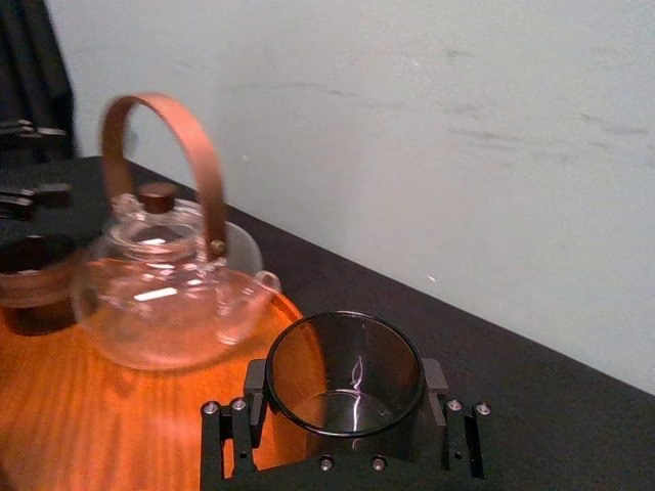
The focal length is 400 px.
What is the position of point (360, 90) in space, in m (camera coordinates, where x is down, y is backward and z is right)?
(-0.161, -0.401, 0.031)

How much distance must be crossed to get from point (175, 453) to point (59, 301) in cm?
16.5

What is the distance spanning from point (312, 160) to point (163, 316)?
0.876ft

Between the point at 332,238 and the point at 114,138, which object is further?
the point at 332,238

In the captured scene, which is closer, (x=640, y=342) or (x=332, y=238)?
(x=640, y=342)

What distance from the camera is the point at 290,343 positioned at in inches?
7.26

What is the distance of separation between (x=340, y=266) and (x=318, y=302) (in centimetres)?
7.6

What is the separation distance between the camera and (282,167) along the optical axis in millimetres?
511

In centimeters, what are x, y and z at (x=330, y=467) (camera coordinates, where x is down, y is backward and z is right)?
(6.5, -12.1, 0.0)

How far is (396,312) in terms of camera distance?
38.7 cm

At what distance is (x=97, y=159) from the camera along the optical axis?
79.6 cm

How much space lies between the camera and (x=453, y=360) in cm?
33.0

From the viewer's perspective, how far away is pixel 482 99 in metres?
0.328

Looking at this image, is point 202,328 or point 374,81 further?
point 374,81

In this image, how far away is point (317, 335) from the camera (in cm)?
19.2

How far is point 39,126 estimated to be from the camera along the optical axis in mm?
856

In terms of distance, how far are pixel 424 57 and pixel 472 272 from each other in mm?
199
